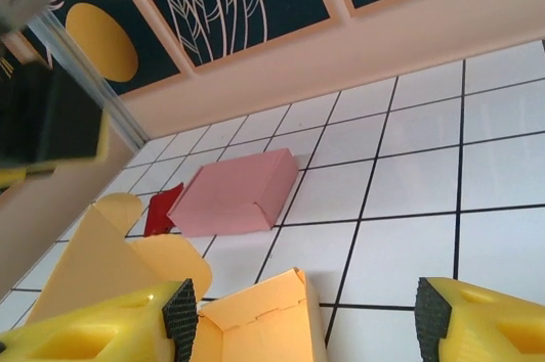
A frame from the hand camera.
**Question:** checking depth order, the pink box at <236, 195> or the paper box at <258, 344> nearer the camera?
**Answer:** paper box

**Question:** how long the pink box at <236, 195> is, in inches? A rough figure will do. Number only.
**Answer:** 7

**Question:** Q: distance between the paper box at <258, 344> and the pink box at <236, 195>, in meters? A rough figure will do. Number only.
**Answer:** 0.18

